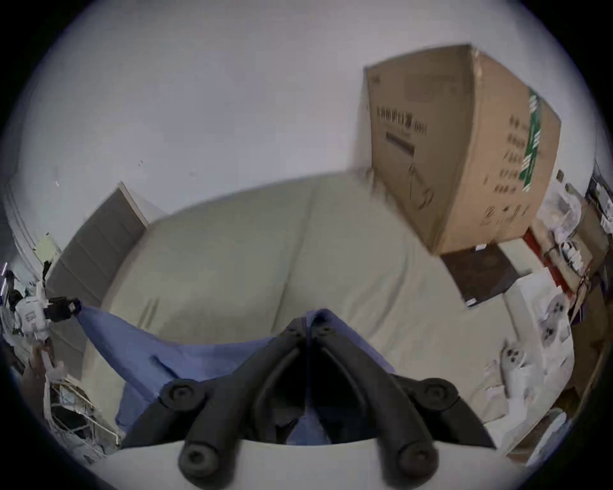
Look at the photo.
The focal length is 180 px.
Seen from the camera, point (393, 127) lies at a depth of 47.7 cm.
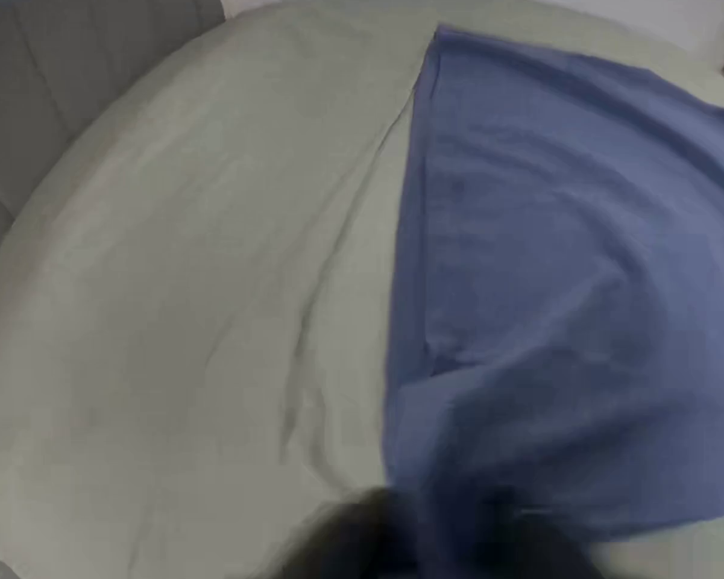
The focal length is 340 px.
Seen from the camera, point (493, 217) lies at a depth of 18.9 cm.
